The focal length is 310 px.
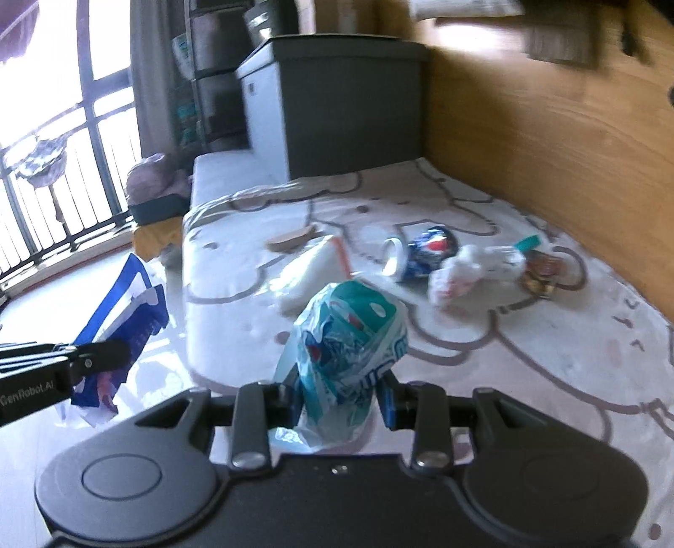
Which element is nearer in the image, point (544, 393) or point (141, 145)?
point (544, 393)

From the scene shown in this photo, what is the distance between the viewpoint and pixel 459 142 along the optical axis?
2.037ft

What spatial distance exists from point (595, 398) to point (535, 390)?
78 millimetres

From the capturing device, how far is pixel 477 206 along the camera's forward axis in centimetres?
57.6

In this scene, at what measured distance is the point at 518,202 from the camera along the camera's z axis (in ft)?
1.766

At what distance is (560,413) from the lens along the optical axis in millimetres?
238

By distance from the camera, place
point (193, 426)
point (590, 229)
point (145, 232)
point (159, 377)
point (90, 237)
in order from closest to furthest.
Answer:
point (193, 426) < point (590, 229) < point (159, 377) < point (145, 232) < point (90, 237)

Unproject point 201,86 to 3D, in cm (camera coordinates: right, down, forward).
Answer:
(-59.4, -85.6, 99.1)

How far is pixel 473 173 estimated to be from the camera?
62.3cm

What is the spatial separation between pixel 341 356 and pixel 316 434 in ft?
0.107

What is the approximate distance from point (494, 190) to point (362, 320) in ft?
1.994

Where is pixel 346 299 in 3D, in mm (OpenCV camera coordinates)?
(0, 2, 117)

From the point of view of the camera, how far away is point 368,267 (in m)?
0.438

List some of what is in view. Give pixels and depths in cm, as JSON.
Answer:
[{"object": "patterned bed sheet", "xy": [548, 337], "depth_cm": 31.4}, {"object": "brown snack packet", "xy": [541, 270], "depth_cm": 37.6}, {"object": "teal-and-white plastic wrapper", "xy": [350, 350], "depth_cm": 11.0}, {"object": "crumpled white wrapper", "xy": [472, 266], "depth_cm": 35.6}]

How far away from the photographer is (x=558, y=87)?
347 mm

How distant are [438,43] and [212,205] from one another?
2.087 feet

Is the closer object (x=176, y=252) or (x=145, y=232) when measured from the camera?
(x=145, y=232)

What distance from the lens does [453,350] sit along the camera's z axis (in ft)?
1.039
